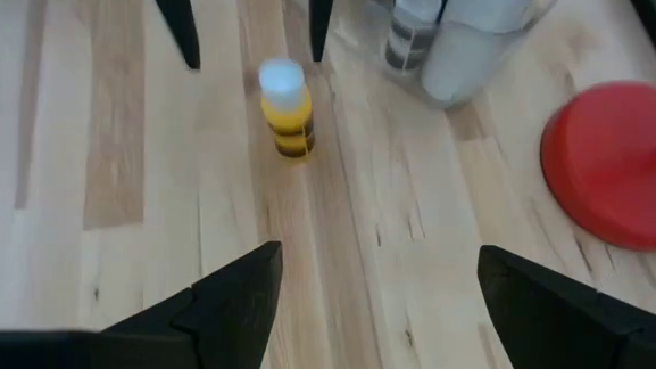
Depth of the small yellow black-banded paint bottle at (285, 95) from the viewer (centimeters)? That's 22.1 centimeters.
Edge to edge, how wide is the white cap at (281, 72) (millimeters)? Looks like 26 millimeters.
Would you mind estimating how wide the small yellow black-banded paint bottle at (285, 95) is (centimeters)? I'd say 3.2 centimeters.
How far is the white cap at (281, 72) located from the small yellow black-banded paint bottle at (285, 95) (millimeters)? Somewhere around 14 millimeters.
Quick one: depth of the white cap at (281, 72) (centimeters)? Estimated at 22.1 centimeters.
